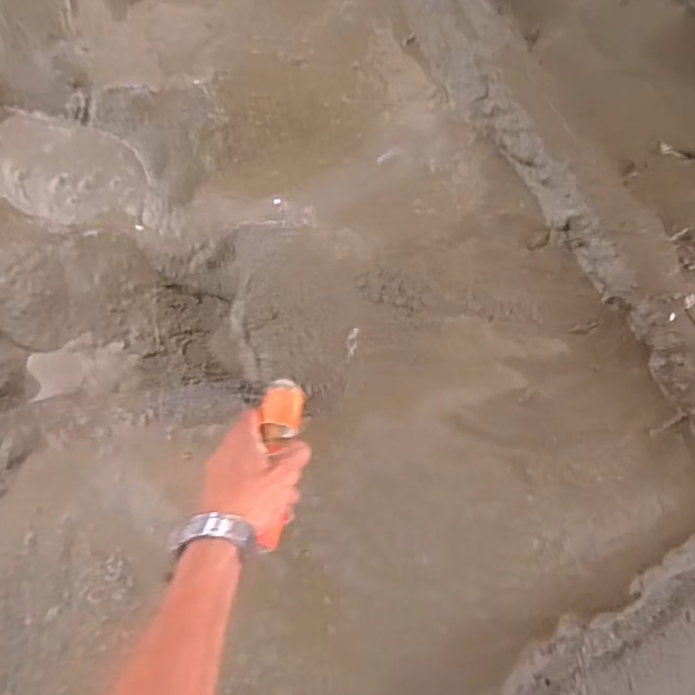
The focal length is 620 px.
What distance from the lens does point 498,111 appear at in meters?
0.616

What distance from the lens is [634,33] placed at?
0.630 meters

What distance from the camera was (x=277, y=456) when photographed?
0.498 metres

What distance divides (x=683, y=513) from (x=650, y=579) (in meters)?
0.064

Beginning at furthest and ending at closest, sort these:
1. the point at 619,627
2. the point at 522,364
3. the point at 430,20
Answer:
the point at 430,20, the point at 522,364, the point at 619,627

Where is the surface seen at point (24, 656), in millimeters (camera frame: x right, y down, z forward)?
(-269, 265, 605)

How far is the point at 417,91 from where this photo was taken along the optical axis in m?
0.655

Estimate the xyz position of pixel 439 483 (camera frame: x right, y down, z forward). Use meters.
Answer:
(0.088, 0.123, 0.564)

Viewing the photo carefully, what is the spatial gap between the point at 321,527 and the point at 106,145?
0.486 m

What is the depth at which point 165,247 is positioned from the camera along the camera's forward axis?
69.4 centimetres

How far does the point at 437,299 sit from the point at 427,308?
0.042ft

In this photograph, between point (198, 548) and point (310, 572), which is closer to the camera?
point (198, 548)

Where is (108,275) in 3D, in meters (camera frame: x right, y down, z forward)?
(-0.240, -0.077, 0.699)

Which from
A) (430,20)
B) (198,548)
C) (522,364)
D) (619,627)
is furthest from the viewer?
(430,20)

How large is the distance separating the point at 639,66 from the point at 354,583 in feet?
1.982

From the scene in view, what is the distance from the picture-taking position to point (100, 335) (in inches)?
27.50

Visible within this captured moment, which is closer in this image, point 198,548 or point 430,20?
point 198,548

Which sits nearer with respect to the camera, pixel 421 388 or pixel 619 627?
pixel 619 627

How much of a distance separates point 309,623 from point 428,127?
0.495 m

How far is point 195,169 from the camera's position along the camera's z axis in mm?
695

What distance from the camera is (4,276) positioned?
71.9cm

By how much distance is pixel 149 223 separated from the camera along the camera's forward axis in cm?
70.1

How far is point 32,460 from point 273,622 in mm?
275
